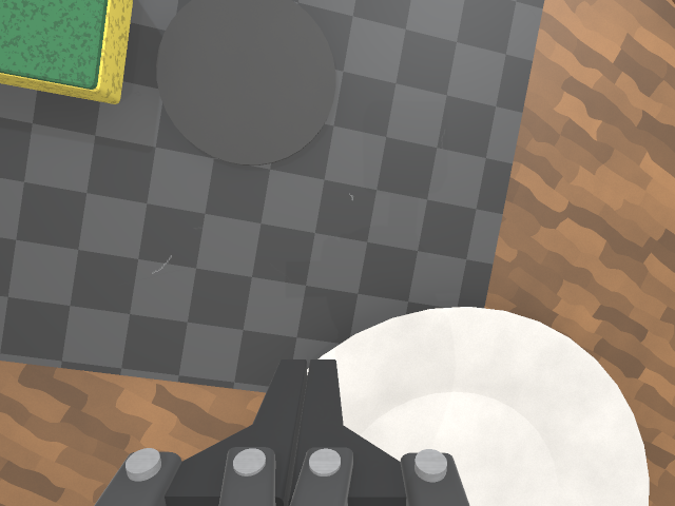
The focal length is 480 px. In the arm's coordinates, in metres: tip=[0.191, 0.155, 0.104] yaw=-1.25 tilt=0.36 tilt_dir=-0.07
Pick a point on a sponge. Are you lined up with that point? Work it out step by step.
Sponge: at (29, 43)
Spot straight below the gripper: (297, 276)
Offset right in the picture ≈ -0.119 m
Offset up in the picture ≈ 0.111 m
Picture right, in the arm's axes = (cos(yaw), sin(yaw)) = (cos(-1.25), sin(-1.25)) = (0.315, -0.949)
Picture up, in the arm's axes = (-sin(yaw), cos(yaw)) = (0.949, 0.315)
Move = offset right × picture right + offset up × picture up = -0.119 × (0.315, -0.949) + 0.111 × (0.949, 0.315) = (0.068, 0.148) m
Target = tip + move = (0.191, 0.155) + (0.068, 0.148) = (0.259, 0.303) m
Distance to move = √(0.068² + 0.148²) = 0.163 m
Lined up (within 0.02 m)? 0.163 ≥ 0.02, so no
